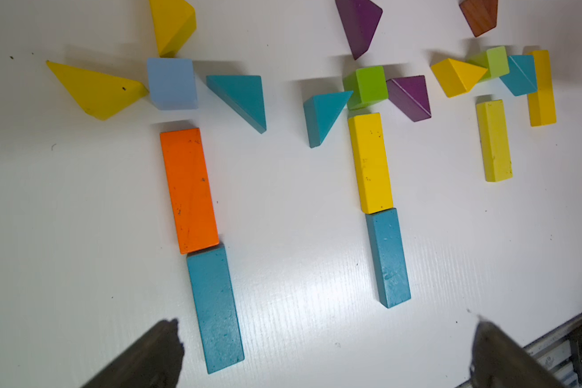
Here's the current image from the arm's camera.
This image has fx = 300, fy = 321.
### Right or left: which way to slide the gripper toward the pale-blue cube?
A) left
B) right
A

### What advance is still needed to bring the fingertips level with the pale-blue cube?
A) 31.4 cm
B) 15.5 cm
C) 7.7 cm
B

### How much should the hand move up or down, in its own frame, to line up with the pale-blue cube?
A) down 4.1 cm
B) up 4.1 cm
B

